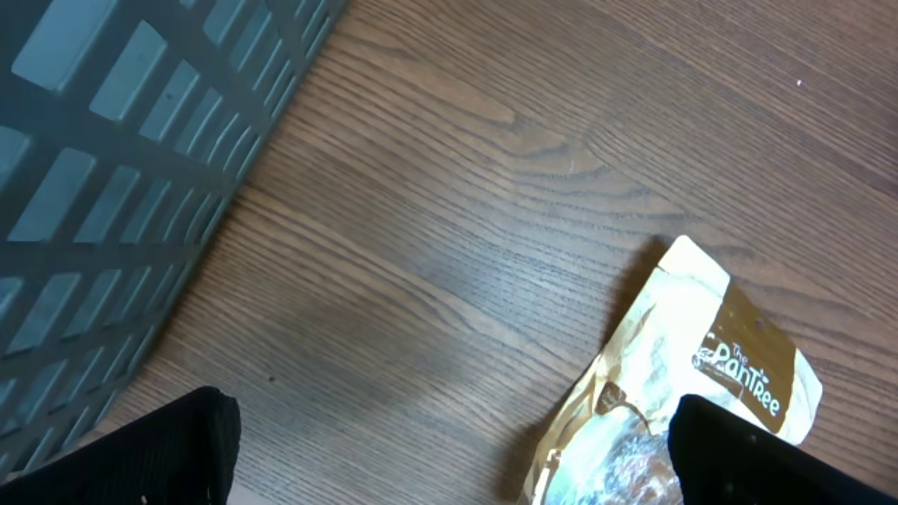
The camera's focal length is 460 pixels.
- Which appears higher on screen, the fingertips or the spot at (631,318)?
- the spot at (631,318)
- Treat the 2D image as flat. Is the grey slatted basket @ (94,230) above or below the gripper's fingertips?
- above
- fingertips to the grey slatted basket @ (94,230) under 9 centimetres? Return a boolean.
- false
